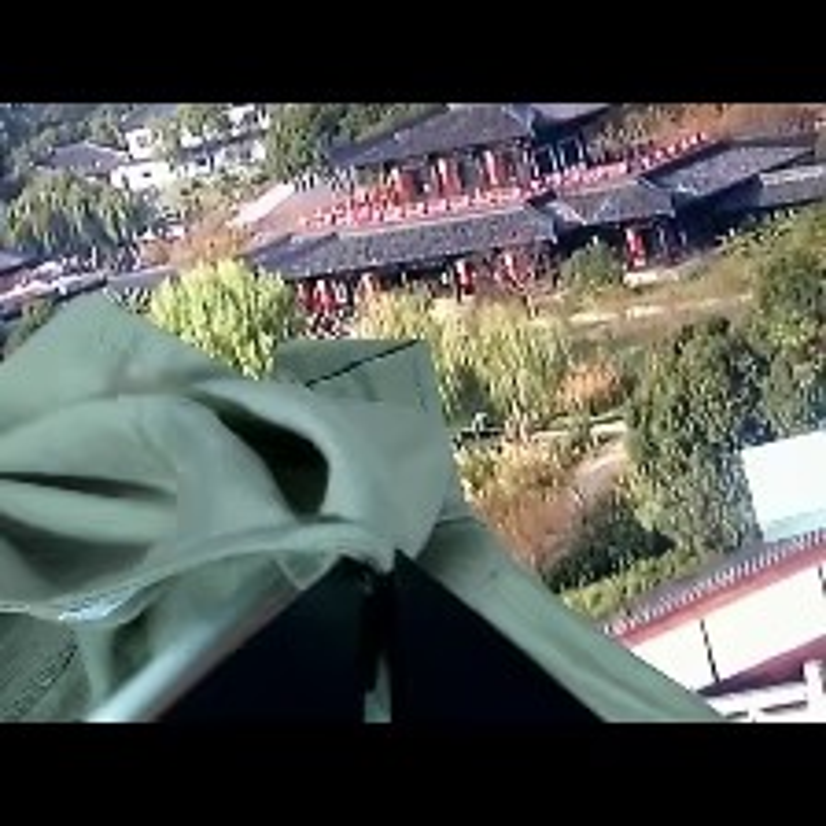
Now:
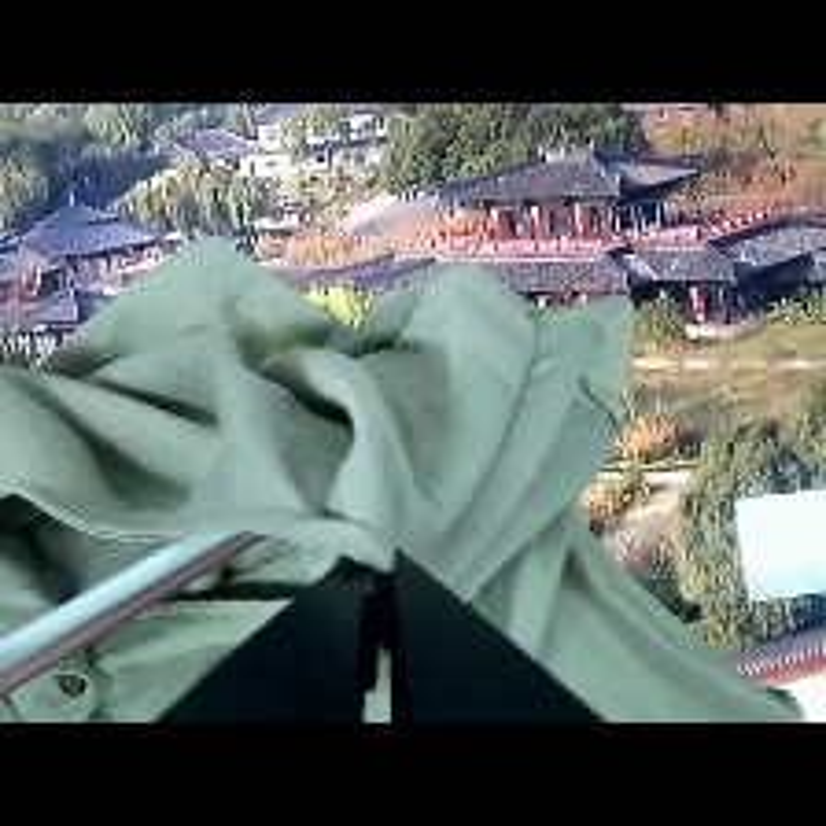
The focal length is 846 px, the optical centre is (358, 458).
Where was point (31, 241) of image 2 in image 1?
out of view
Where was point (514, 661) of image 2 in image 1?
on the gripper
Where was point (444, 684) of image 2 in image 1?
on the gripper
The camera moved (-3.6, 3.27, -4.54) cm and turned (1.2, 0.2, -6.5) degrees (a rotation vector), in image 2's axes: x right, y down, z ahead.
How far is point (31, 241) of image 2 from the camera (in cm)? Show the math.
Match in image 1: out of view, so can't triangulate
Depth ≈ 42.9 cm
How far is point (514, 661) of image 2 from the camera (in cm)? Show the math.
Match in image 1: it moves with the camera, so can't triangulate
Depth ≈ 14.2 cm
